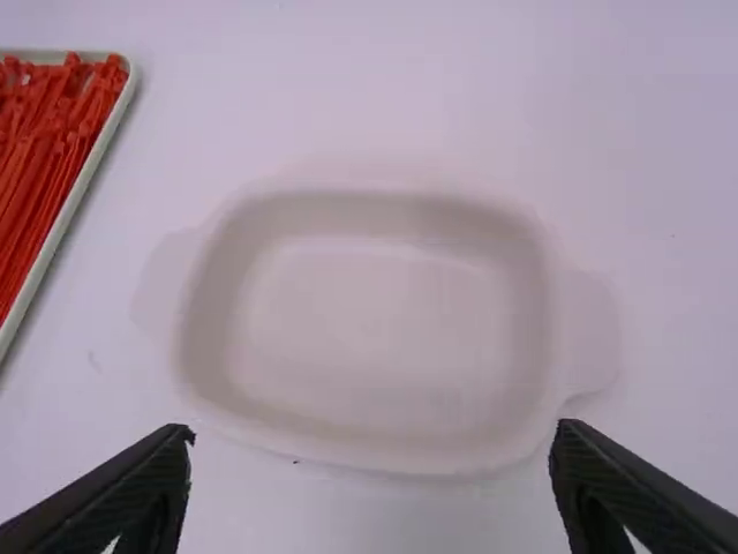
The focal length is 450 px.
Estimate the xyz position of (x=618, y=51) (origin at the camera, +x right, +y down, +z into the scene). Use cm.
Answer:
(18.1, -16.8, 32.6)

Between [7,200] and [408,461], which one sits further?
[7,200]

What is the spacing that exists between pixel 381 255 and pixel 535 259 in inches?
3.51

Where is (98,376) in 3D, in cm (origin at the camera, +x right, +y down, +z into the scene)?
(-16.0, 5.6, 26.5)

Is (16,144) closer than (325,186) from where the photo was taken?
No

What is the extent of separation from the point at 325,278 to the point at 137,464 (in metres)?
0.200

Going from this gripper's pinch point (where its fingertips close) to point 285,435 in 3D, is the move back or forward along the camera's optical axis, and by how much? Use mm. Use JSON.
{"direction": "forward", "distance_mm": 110}

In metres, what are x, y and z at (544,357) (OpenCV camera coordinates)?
(0.081, 0.035, 0.210)

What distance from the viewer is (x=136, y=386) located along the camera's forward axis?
0.260 m

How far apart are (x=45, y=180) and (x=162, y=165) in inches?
3.08

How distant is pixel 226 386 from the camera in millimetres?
242

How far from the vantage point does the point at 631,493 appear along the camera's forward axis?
67 millimetres

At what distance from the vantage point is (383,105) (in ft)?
1.073

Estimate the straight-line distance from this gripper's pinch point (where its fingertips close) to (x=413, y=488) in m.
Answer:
0.145

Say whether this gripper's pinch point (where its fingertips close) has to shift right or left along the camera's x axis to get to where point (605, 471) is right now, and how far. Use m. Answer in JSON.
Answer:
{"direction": "right", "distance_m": 0.038}

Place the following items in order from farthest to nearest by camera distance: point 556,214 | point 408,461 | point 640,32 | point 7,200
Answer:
point 640,32 → point 7,200 → point 556,214 → point 408,461

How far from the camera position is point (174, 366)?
0.217 meters

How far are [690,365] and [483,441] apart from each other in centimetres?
11.9

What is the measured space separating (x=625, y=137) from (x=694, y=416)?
6.96 inches

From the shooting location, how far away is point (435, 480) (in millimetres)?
222

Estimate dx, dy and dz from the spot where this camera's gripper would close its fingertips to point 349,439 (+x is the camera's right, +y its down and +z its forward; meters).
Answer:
(-0.011, 0.044, 0.132)

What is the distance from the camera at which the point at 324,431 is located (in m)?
0.233

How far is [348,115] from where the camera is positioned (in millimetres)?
326

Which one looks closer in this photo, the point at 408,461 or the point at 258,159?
the point at 408,461

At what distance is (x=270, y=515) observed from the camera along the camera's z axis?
0.225 metres

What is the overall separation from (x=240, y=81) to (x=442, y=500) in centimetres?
32.6

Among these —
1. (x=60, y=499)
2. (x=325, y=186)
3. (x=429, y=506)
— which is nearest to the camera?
(x=60, y=499)
